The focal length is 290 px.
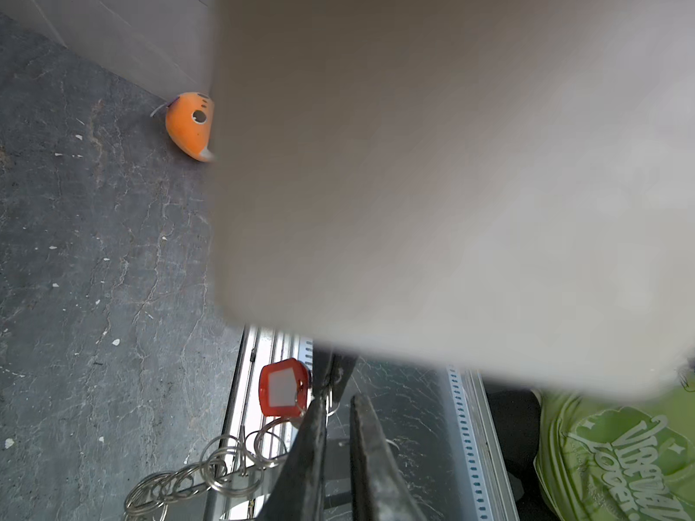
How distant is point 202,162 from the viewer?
22.21 inches

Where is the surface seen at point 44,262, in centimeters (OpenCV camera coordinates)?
(-37.8, 0.2, 35.2)

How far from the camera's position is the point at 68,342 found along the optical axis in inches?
13.10

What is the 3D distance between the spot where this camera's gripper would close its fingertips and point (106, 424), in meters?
0.368

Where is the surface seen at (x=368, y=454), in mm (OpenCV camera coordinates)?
(5, 44, 73)

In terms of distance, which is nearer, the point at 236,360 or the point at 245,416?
the point at 245,416

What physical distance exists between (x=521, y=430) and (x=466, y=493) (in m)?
0.356

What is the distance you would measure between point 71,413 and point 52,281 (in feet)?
0.493

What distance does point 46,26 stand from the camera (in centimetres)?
53.3

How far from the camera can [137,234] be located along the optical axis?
0.432m

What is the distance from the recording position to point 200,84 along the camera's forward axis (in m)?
0.622

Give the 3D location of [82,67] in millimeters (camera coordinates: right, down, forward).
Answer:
(-491, -335, 509)

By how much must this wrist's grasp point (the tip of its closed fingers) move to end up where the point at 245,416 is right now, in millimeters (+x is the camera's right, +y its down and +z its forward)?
(-137, 152, 309)

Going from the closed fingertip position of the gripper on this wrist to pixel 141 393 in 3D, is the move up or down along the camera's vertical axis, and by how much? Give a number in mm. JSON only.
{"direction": "down", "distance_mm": 102}

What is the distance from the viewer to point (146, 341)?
1.238ft

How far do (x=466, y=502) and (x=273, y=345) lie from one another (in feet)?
1.430

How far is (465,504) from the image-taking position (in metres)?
0.541

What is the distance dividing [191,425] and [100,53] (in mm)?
707

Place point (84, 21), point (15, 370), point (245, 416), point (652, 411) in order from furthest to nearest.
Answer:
1. point (652, 411)
2. point (84, 21)
3. point (245, 416)
4. point (15, 370)

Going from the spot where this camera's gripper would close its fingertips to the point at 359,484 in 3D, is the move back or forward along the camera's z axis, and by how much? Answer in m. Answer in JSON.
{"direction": "back", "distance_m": 0.024}

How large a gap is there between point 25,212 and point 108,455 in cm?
30.4

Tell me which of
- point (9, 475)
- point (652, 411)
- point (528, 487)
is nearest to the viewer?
point (9, 475)

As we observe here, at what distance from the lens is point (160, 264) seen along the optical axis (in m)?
0.432

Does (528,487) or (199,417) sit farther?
(528,487)

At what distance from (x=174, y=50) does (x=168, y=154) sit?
0.225m

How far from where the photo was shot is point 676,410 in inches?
26.44

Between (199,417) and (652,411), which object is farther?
(652,411)
